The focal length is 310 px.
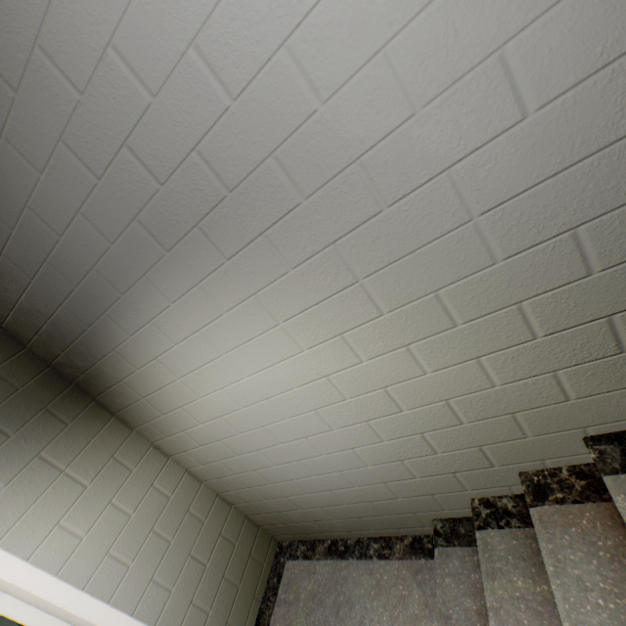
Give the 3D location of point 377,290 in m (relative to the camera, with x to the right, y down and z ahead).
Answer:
(0.23, -0.08, 1.12)

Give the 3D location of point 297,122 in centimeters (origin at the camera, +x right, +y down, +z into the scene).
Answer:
(-4, -54, 89)

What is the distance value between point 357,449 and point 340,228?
1.22 metres

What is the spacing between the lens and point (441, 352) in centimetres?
121

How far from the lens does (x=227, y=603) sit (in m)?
2.20

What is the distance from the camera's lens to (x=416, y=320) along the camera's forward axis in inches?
45.4

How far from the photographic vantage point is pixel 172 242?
1.22 m

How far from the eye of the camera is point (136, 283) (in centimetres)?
140

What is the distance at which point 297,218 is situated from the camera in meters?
1.05

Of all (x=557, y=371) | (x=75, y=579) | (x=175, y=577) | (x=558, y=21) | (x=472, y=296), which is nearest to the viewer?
(x=558, y=21)

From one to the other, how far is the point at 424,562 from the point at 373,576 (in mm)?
361

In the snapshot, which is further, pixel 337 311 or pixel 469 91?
pixel 337 311

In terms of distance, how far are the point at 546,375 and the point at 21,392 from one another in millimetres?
2643

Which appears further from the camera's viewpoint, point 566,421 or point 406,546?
point 406,546

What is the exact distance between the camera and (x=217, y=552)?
229cm

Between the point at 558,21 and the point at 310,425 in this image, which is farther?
the point at 310,425

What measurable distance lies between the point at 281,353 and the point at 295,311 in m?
0.26

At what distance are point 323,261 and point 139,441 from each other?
1967 mm

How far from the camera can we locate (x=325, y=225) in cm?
104

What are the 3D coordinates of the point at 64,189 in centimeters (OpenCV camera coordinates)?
(-96, -48, 121)

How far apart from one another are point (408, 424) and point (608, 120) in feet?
4.12

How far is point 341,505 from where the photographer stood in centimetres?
208

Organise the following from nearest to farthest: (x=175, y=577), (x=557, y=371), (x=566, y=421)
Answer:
(x=557, y=371) → (x=566, y=421) → (x=175, y=577)
